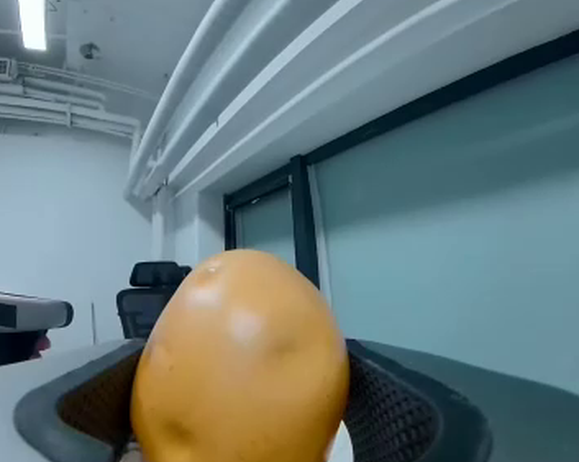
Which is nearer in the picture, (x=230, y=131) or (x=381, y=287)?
(x=381, y=287)

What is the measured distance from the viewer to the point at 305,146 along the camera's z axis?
4.674 ft

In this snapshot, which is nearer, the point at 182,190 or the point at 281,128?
the point at 281,128

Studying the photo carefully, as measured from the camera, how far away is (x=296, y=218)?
4.969 feet

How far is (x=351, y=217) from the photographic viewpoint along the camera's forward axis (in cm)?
134.1

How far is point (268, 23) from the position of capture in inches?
31.04

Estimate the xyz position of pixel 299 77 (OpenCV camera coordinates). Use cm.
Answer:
(6.9, -75.9, 111.8)

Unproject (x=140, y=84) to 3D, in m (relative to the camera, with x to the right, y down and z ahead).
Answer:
(-1.738, -1.779, 2.345)

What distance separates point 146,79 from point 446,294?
3339 mm

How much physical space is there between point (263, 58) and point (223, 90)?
294 mm

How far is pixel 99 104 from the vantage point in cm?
202.9

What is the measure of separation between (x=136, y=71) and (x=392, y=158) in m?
2.790

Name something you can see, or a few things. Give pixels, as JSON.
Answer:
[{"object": "orange fruit", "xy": [238, 384]}]

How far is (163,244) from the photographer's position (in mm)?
2397

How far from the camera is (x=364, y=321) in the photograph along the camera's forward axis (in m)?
1.252

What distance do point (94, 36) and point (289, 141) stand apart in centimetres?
231.4

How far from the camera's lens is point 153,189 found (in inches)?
92.29

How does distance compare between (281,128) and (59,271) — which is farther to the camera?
(59,271)
